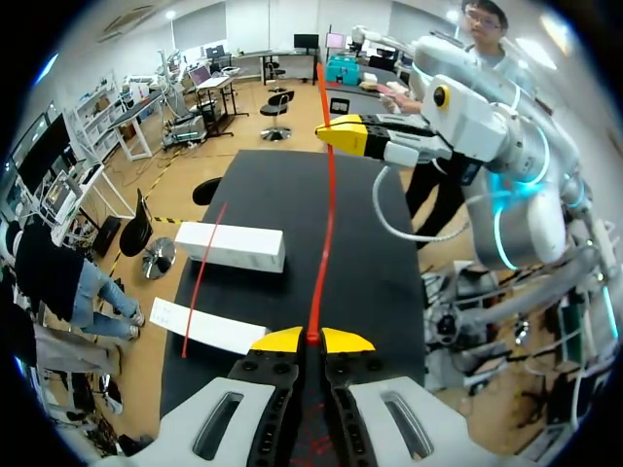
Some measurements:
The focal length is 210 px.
Looking at this photo, what's the depth of the spot at pixel <222, 295> in inches?

Approx. 19.2in.

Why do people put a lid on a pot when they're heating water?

A lid keeps heat and steam in, so the water boils sooner.

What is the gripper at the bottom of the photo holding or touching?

One end of a red strip

For my depth test, please say which of the black table at <380, 264> and the spot at pixel <459, 100> is the farther object.

The black table at <380, 264>.

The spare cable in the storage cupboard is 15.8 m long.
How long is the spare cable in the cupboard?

The spare cable is 15.8 m long.

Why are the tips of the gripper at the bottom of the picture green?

They're not green; they're yellow.

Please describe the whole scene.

This is a fisheye view of a workshop or lab, with a gripper reaching over a black table that has two long white boxes and red strips on it. A white robot arm with glowing blue rings is on the right, with a person in glasses standing behind it. Desks, stools, equipment and other people can be seen around the room.

